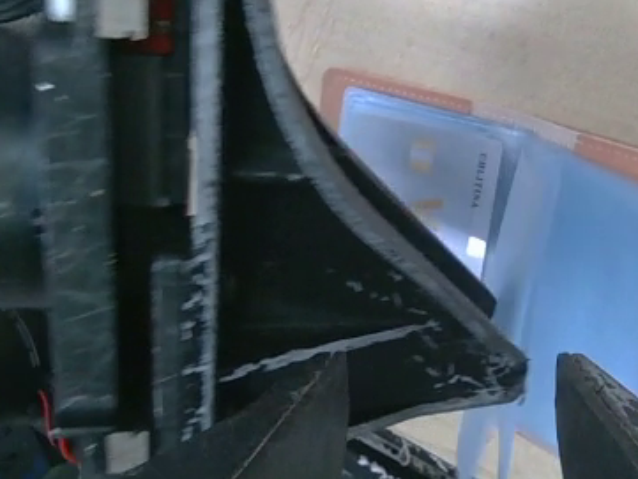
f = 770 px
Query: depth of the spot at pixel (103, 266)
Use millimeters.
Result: Maybe 137 mm.
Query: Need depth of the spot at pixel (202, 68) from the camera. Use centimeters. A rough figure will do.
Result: I'd estimate 13 cm.
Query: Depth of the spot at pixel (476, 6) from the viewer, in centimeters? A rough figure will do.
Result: Approximately 24 cm.
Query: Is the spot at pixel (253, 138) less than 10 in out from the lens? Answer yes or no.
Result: Yes.
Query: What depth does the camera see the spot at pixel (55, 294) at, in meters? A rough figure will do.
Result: I'd estimate 0.14 m.
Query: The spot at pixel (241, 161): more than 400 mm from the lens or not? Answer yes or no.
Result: No.
